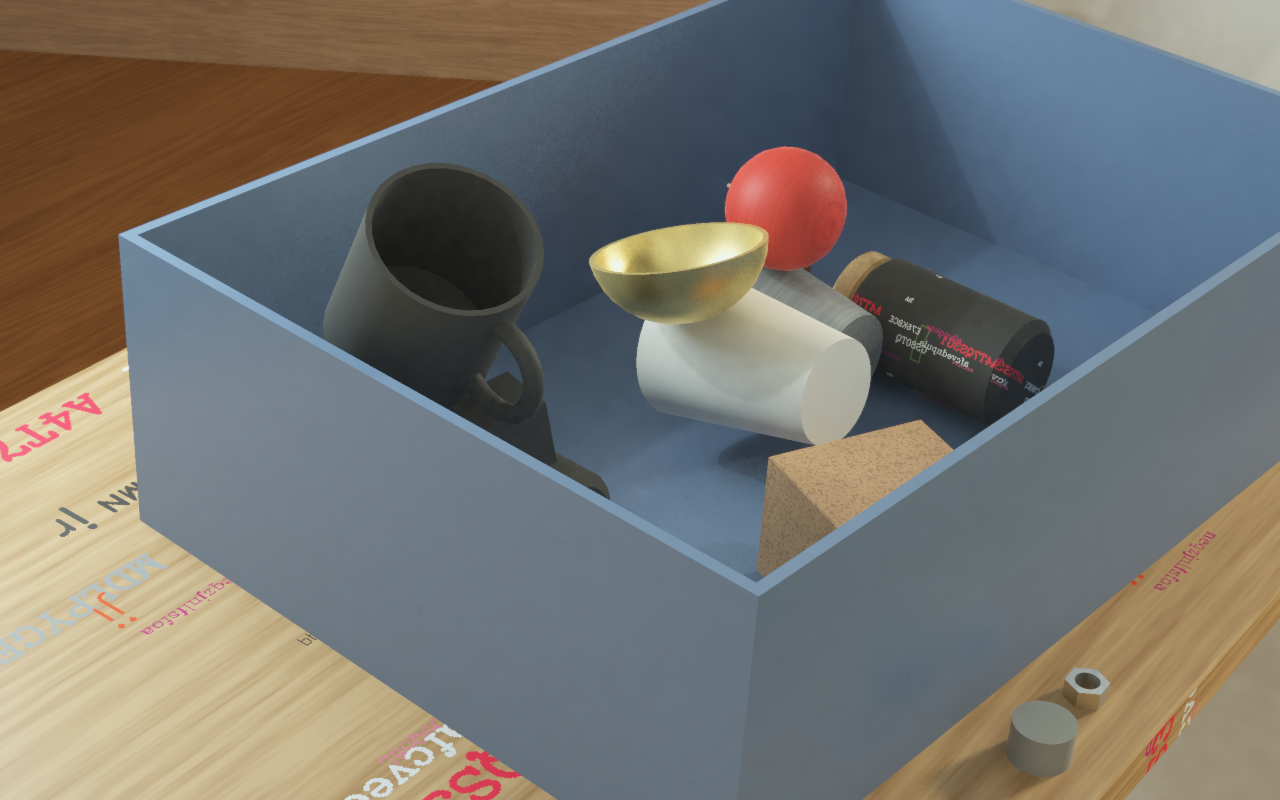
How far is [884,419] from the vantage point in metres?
1.300

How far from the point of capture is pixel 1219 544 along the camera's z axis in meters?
1.219

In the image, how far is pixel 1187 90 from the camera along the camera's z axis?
1.350 metres

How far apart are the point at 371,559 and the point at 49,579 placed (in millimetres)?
194

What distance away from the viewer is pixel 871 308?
130.4 cm

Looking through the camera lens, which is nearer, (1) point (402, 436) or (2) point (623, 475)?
(1) point (402, 436)

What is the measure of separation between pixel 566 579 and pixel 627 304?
0.768 feet

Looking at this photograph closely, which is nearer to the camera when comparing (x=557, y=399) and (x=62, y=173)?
(x=557, y=399)

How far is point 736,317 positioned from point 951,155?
0.362 meters

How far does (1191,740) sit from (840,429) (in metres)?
0.906

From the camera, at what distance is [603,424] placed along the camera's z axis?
1279 mm

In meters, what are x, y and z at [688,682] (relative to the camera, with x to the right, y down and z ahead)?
(0.020, 0.116, 0.924)

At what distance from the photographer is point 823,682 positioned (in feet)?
3.117

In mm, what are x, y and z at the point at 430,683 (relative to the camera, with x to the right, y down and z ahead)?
(-98, 133, 1053)

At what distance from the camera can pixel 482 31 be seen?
3.867 metres

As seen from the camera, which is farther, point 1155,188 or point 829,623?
point 1155,188

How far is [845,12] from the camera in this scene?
149.1cm
